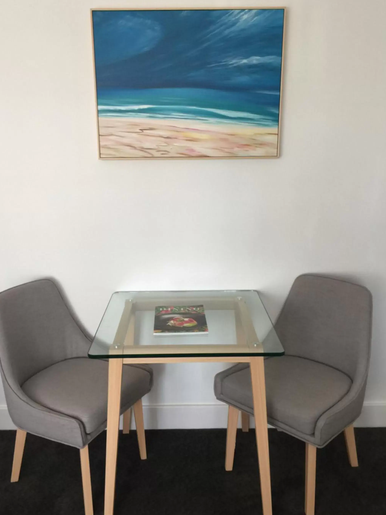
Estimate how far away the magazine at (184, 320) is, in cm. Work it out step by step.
Edges: (154, 320), (206, 319)
Real size: about 22.5 cm
Size in the image = sqrt((206 - 154)^2 + (320 - 319)^2) = 52 px
Focal length: about 420 px
Distance = focal length * real size / size in the image = 420 * 22.5 / 52 = 181.7 cm
